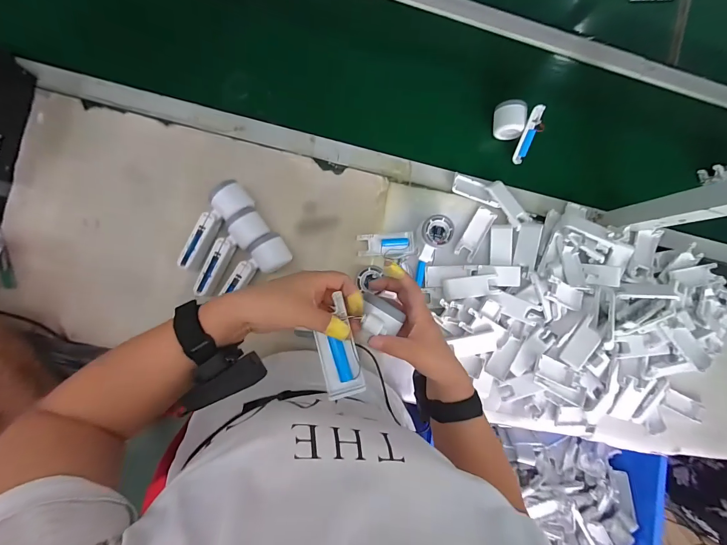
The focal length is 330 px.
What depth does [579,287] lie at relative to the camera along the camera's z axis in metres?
0.585

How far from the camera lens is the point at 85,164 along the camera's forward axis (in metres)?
0.547

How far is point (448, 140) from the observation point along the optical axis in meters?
0.641

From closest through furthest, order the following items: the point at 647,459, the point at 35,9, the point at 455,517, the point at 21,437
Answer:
the point at 455,517 → the point at 21,437 → the point at 35,9 → the point at 647,459

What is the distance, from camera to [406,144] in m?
0.660

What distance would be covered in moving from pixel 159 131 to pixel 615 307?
86.8 cm

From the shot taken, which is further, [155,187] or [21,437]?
[155,187]

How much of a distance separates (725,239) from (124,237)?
1229 mm

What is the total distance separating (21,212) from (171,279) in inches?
9.50

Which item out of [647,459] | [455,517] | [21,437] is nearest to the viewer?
[455,517]

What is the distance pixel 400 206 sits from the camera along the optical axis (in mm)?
618

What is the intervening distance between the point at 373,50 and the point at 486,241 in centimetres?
40.8

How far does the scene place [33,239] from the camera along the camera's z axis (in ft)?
1.766

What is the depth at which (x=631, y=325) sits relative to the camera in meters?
0.567

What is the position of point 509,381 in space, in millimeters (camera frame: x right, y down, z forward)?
(272, 202, 619)

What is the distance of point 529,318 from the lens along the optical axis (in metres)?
0.623

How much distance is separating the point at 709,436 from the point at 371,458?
897mm

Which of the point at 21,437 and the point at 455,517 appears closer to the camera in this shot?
the point at 455,517

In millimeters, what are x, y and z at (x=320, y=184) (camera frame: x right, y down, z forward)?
(-80, -163, 612)

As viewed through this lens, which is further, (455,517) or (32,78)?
(32,78)

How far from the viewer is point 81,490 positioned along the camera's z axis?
223 mm

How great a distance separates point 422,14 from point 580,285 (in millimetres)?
549

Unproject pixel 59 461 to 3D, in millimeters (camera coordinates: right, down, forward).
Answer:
(-252, 157, 276)
